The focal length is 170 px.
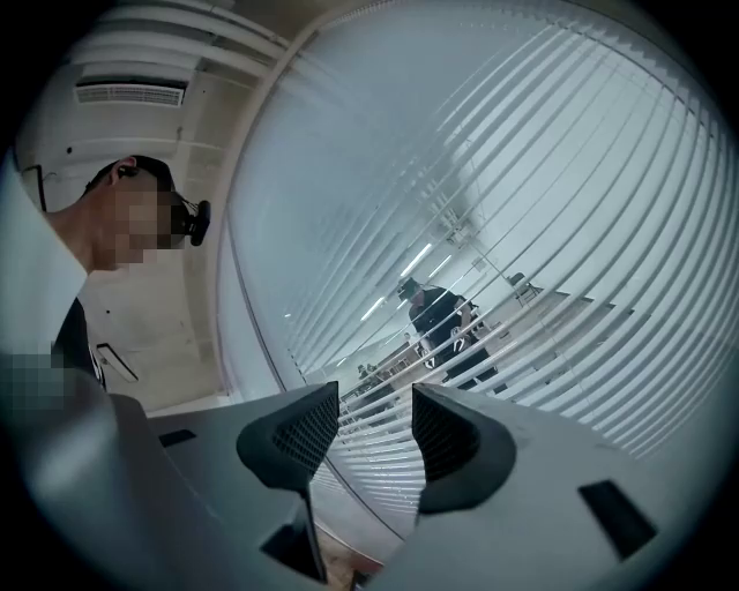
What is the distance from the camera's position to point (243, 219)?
0.532m

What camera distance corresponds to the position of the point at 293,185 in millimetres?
313

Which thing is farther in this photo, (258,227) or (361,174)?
(258,227)

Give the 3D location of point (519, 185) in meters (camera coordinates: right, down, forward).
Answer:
(0.137, -0.102, 0.119)

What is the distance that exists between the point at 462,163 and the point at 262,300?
0.520 meters

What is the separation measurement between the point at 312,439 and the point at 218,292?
1347mm

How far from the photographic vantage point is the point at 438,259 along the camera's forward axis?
0.181 meters

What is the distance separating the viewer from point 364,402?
261 mm

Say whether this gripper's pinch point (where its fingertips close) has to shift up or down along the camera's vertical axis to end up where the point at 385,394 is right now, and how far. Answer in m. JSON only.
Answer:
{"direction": "down", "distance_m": 0.095}

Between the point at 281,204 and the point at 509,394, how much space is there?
1.677 ft

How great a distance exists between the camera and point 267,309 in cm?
42.6

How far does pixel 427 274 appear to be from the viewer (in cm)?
18.8

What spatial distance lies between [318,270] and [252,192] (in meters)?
0.477

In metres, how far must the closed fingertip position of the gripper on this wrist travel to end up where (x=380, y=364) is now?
0.139

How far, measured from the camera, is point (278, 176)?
1.156ft

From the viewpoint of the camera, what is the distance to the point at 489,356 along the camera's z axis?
0.507 ft

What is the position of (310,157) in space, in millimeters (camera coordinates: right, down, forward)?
(-121, -266, 278)

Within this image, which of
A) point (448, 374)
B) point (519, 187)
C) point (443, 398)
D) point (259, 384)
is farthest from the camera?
point (259, 384)

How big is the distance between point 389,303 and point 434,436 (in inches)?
6.21

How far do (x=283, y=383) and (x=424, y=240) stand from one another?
19.06 inches

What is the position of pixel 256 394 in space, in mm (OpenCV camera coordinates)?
(-481, 418, 592)

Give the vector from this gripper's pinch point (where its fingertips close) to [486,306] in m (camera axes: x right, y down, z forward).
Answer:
(0.120, -0.041, 0.048)

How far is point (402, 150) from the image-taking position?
176mm

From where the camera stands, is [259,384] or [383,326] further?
[259,384]

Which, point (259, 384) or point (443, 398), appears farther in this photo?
point (259, 384)

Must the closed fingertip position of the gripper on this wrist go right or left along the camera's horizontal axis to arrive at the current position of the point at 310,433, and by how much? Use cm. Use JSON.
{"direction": "left", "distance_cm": 2.4}

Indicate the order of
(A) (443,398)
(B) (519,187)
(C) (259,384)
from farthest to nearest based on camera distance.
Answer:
1. (C) (259,384)
2. (B) (519,187)
3. (A) (443,398)
